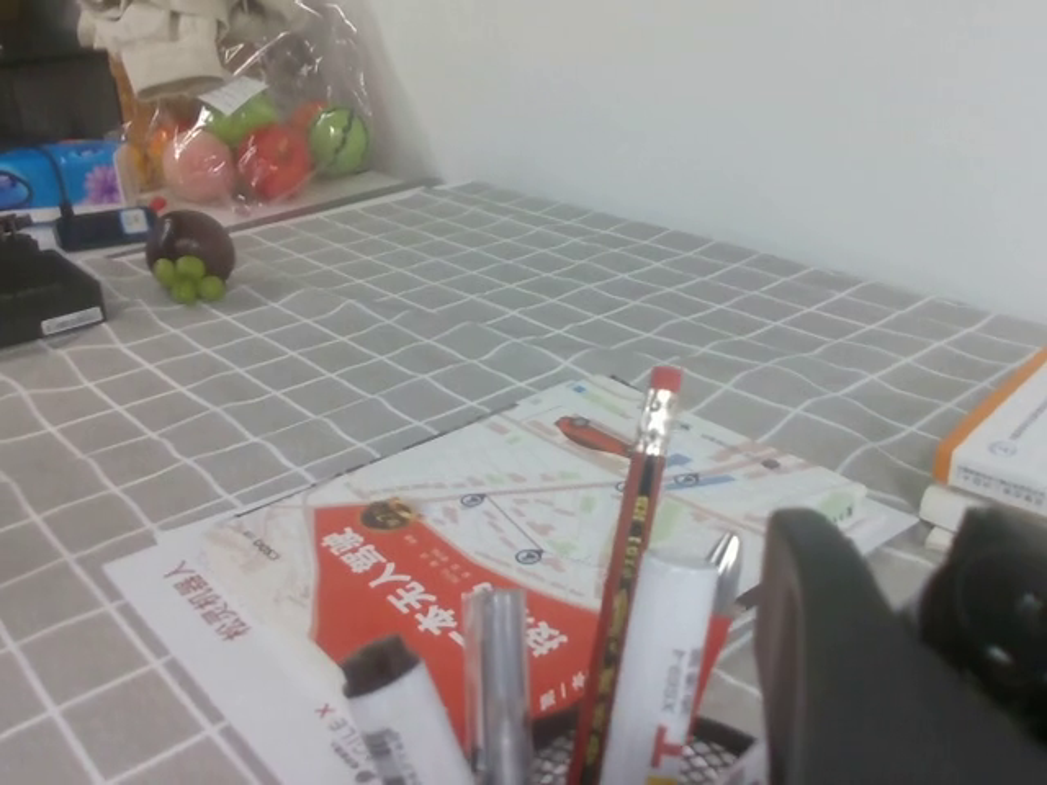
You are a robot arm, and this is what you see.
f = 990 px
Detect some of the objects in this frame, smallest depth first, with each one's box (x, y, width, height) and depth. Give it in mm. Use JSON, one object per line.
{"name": "white marker", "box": [342, 636, 131, 149], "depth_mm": 180}
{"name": "white marker", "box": [600, 548, 118, 237], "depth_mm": 202}
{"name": "clear plastic pen", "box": [465, 589, 68, 196], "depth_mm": 203}
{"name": "red pencil", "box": [568, 366, 114, 419], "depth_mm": 219}
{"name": "red and white poster", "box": [311, 500, 284, 238], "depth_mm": 404}
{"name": "white orange book", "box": [921, 348, 126, 184], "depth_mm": 440}
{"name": "black electronic box", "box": [0, 218, 106, 129], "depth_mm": 714}
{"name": "green grape bunch", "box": [152, 255, 74, 49], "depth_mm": 757}
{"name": "dark purple fruit", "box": [146, 209, 90, 72], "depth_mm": 763}
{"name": "blue tissue pack", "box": [0, 141, 128, 72], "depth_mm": 1024}
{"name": "plastic bag of fruit", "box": [124, 0, 247, 208], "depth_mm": 1183}

